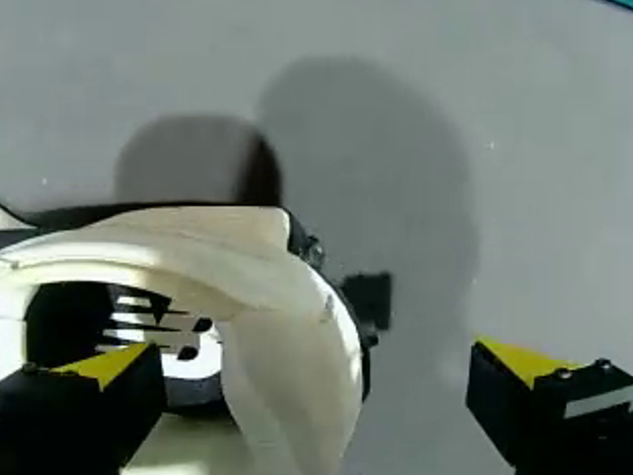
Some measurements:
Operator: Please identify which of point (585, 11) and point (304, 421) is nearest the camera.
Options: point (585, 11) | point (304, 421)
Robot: point (304, 421)
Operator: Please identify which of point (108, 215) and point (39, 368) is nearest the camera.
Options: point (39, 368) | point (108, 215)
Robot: point (39, 368)
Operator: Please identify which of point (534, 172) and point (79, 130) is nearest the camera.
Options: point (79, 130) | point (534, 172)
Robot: point (79, 130)
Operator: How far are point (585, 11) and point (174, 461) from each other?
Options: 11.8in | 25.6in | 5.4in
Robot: 11.8in
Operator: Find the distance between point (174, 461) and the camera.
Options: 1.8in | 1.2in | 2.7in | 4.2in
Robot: 4.2in
